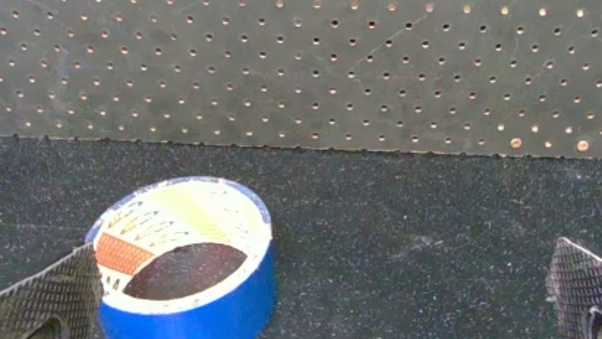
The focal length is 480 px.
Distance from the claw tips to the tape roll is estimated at twenty-one centimetres.
